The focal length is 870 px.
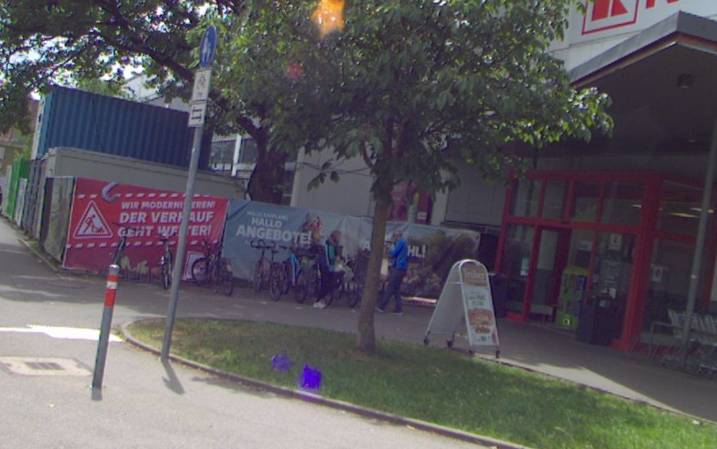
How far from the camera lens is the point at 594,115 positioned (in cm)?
1130

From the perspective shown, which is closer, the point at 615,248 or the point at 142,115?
the point at 615,248

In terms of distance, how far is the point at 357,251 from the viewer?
21406mm

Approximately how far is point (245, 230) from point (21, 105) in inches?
308

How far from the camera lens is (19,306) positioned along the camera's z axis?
11.6 metres

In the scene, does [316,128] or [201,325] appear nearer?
[316,128]

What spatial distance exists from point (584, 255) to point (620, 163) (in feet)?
8.48

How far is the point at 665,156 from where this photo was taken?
20.8 metres

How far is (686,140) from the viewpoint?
18.5 metres

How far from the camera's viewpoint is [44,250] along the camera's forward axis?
23.1m

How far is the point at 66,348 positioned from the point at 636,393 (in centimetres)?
733

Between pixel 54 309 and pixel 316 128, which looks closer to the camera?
pixel 316 128

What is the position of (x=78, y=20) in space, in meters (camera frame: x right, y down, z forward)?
(-6.60, -4.61, 19.96)

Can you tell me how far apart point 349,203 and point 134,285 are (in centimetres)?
1619

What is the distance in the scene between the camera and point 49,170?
27.4m

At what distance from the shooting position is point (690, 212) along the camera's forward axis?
65.3 ft

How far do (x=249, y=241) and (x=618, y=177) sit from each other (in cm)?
825

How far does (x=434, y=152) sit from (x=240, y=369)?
3.86 m

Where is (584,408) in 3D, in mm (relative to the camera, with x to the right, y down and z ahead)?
(2275, 1797, 9085)

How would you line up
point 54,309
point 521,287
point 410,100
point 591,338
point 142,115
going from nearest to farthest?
point 410,100
point 54,309
point 591,338
point 521,287
point 142,115

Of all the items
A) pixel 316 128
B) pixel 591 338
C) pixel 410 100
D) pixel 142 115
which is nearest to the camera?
pixel 410 100

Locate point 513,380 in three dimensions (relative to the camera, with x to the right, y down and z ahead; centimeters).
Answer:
(186, 183, 1083)

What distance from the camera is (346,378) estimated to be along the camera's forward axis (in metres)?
8.69
